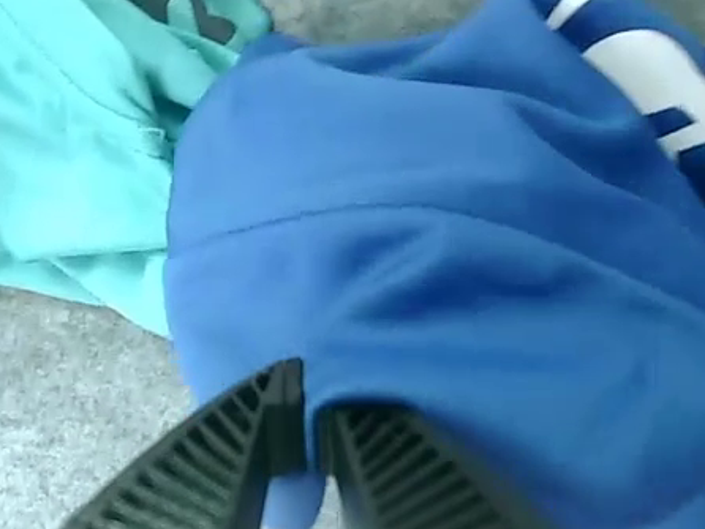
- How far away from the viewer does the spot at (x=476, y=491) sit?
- 95 mm
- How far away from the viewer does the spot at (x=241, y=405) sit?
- 115 mm
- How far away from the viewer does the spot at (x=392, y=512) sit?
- 93 mm
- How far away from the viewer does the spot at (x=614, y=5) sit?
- 179 mm
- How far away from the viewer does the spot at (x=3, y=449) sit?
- 252 mm
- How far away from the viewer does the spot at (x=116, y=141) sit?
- 187 mm
